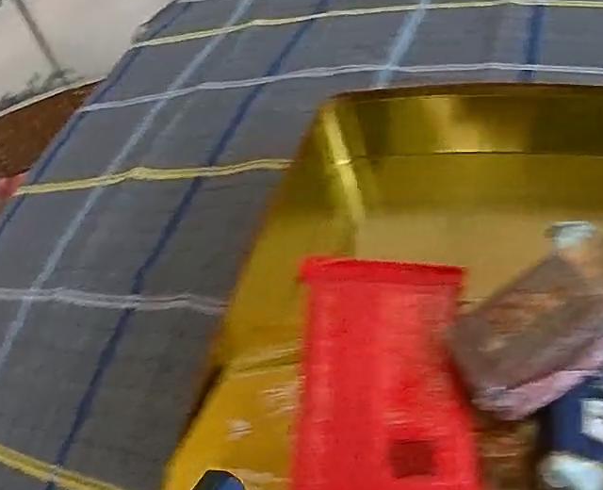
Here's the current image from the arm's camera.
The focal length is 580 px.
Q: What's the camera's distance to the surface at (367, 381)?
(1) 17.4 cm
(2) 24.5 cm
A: 1
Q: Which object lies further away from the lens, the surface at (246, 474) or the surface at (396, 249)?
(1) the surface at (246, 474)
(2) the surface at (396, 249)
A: 2
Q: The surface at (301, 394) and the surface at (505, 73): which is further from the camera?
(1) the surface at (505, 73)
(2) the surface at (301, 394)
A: 1
